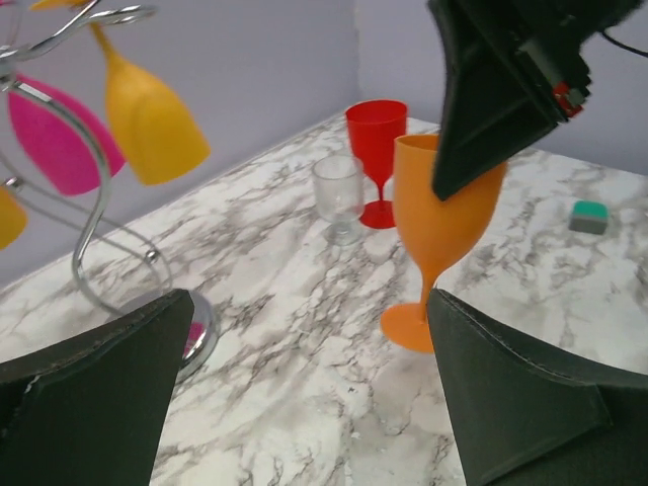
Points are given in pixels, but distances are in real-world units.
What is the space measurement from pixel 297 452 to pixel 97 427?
1.022 ft

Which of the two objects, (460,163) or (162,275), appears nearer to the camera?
(460,163)

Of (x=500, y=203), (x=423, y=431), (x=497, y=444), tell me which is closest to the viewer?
(x=497, y=444)

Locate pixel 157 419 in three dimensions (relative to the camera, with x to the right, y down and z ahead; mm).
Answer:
(-51, 52, 119)

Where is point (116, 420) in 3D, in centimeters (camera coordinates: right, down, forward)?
(-5.2, 4.3, 9.7)

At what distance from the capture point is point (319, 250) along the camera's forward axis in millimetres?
576

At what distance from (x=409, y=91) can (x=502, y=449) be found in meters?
0.932

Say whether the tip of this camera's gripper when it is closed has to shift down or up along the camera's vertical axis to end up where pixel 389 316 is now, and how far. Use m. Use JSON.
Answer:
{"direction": "down", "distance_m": 0.044}

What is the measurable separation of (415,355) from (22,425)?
398 millimetres

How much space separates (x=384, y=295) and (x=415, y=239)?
0.684 feet

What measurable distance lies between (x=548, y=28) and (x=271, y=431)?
377mm

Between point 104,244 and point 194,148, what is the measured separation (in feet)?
1.139

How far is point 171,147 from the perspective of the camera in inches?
15.14

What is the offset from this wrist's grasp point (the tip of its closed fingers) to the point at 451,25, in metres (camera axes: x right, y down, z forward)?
(0.074, -0.139, 0.063)

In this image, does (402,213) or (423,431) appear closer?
(402,213)

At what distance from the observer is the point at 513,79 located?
220 mm

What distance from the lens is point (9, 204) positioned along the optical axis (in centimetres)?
35.1

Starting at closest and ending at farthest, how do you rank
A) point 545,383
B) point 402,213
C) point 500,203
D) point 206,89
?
point 545,383 < point 402,213 < point 500,203 < point 206,89

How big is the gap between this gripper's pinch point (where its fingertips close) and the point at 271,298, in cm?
37.3

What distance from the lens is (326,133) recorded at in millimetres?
885

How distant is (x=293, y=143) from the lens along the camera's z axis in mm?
861

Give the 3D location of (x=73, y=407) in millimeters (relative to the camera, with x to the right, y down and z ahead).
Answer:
(-52, 33, 80)

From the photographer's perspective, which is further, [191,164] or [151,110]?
[191,164]

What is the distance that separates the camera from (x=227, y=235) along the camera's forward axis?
2.062ft

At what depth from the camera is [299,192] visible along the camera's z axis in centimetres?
70.3

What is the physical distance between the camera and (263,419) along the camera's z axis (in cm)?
38.9

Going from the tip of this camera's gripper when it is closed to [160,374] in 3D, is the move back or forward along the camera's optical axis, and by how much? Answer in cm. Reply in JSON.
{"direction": "back", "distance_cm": 2.8}
